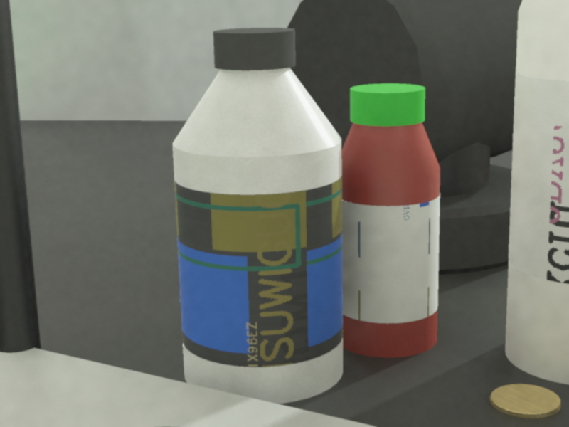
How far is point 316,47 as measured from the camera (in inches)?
20.19

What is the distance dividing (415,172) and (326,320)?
0.07 meters

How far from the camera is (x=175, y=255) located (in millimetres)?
542

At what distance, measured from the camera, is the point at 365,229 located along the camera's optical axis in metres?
0.39

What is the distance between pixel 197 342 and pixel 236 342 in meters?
0.02

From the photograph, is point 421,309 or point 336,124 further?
point 336,124

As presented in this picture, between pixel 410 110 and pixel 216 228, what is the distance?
9.4 centimetres

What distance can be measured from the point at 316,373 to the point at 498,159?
0.47 meters

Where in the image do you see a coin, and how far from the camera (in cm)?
[525,401], 35.0 cm

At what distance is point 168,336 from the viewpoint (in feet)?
1.39

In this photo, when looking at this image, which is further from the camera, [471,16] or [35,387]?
[471,16]

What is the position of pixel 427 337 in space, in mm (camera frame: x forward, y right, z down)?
(401, 59, 52)

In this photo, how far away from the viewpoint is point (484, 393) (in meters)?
0.36

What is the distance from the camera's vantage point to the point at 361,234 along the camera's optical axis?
0.39m

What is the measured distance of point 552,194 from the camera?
355mm

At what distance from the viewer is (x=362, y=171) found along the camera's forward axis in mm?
381

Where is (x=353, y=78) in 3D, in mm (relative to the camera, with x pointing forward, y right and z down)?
(497, 35, -69)

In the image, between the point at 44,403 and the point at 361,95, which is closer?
the point at 44,403
